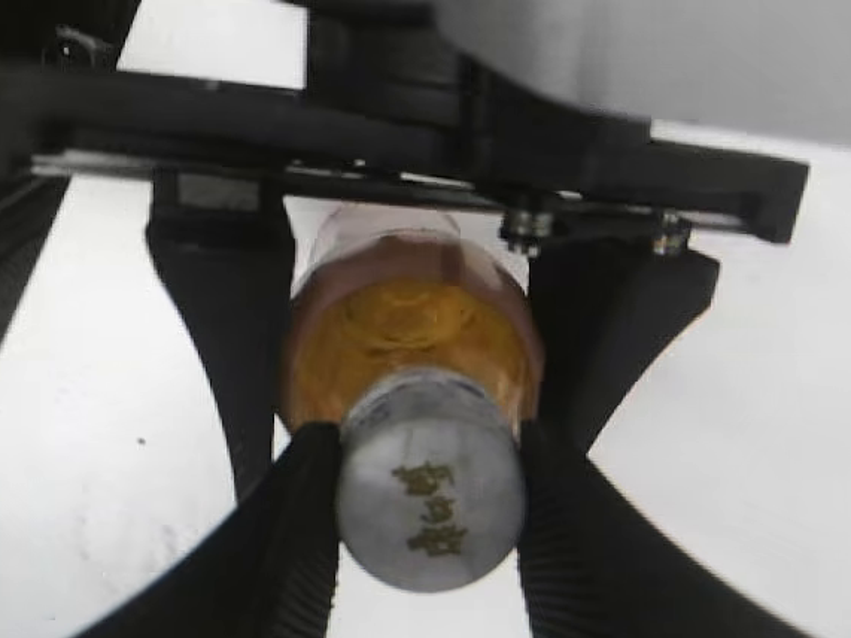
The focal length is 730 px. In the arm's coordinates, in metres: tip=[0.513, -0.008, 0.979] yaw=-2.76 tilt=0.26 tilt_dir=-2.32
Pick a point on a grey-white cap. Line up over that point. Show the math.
Grey-white cap: at (434, 500)
Spot straight below the gripper: (433, 484)
Offset right in the picture ≈ -0.004 m
Offset up in the picture ≈ 0.005 m (measured in the arm's xy plane; from this camera angle, the point appears below the landing spot)
Picture right, in the arm's axes = (cos(yaw), sin(yaw)) = (cos(-2.76), sin(-2.76)) = (-0.928, -0.372)
Picture up, in the arm's axes = (-sin(yaw), cos(yaw)) = (0.372, -0.928)
Move = offset right × picture right + offset up × picture up = -0.004 × (-0.928, -0.372) + 0.005 × (0.372, -0.928) = (0.006, -0.003) m
Goal = tip + move = (0.513, -0.008) + (0.006, -0.003) = (0.519, -0.011) m
Distance to move = √(0.006² + (-0.003)²) = 0.007 m
Already lined up (within 0.02 m)? 0.007 < 0.02, so yes
